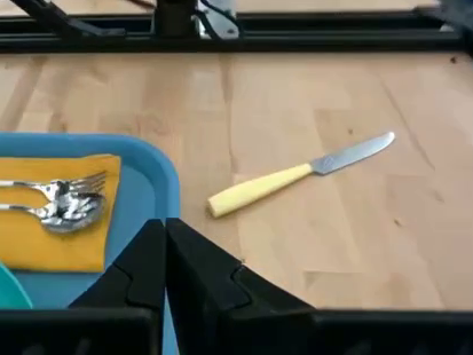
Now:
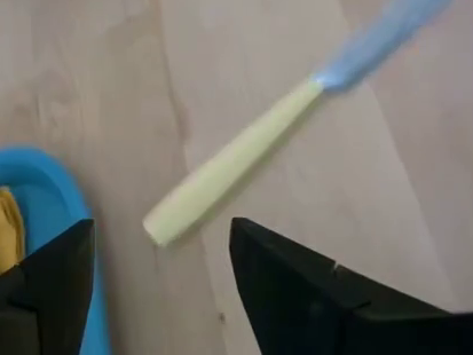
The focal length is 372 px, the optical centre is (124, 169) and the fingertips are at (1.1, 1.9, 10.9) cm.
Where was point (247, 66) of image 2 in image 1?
[275, 151]
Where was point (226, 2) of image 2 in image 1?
[267, 122]
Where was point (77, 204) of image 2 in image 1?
[176, 176]
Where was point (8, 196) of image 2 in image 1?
[116, 163]
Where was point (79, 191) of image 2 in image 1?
[175, 174]
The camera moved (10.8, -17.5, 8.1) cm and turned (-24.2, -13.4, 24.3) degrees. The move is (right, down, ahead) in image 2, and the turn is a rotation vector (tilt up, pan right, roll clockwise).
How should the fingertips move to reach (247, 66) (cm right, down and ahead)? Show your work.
In image 1: (275, 151)
Lens distortion: small
Corrected for the turn = (275, 151) rotated by (24.2, 13.4, -24.3) degrees = (358, -141)
Parallax in y = -141 - 66 = -207 px
Pixels from centre = -141 - 169 = -310 px
Depth = (focal length * move down - pixels from centre * move ahead) / parallax = (372 * (-17.5) - (-310) * 8.1) / (-207) = (-6510 - (-2511)) / (-207) = -3999 / (-207) = 19.3 cm
Right of the camera = (x - centre x) * depth / focal length = (247 - 124) * 19.3 / 372 = 6.4 cm
Down from the camera = (y - centre y) * depth / focal length = (66 - 169) * 19.3 / 372 = -5.3 cm
Offset = (right, down, depth) - fingertips = (6.4, -5.3, 19.3) - (1.1, 1.9, 10.9) = (5.3, -7.2, 8.4) cm
Would the fingertips close on that exact spot? no
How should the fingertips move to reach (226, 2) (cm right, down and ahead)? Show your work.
In image 1: (267, 122)
Lens distortion: small
Corrected for the turn = (267, 122) rotated by (24.2, 13.4, -24.3) degrees = (337, -179)
Parallax in y = -179 - 2 = -181 px
Pixels from centre = -179 - 169 = -348 px
Depth = (focal length * move down - pixels from centre * move ahead) / parallax = (372 * (-17.5) - (-348) * 8.1) / (-181) = (-6510 - (-2818.8)) / (-181) = -3691.2 / (-181) = 20.4 cm
Right of the camera = (x - centre x) * depth / focal length = (226 - 124) * 20.4 / 372 = 5.6 cm
Down from the camera = (y - centre y) * depth / focal length = (2 - 169) * 20.4 / 372 = -9.2 cm
Offset = (right, down, depth) - fingertips = (5.6, -9.2, 20.4) - (1.1, 1.9, 10.9) = (4.5, -11.1, 9.5) cm
Would the fingertips close on that exact spot? no
